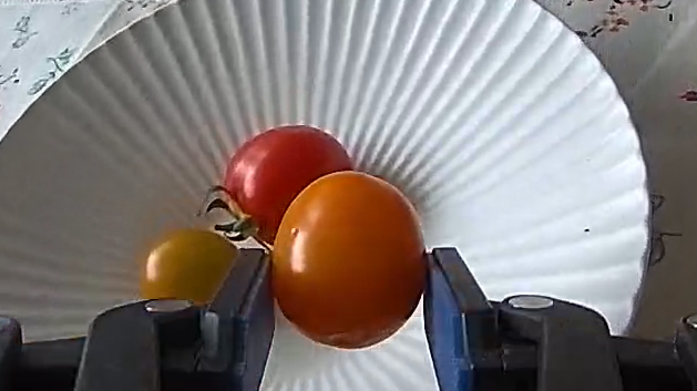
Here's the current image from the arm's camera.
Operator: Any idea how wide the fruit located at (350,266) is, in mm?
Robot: Roughly 26 mm
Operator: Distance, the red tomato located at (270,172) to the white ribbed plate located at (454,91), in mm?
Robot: Roughly 60 mm
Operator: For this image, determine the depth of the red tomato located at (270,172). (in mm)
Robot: Roughly 231 mm
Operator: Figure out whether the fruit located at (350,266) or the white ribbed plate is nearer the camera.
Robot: The fruit
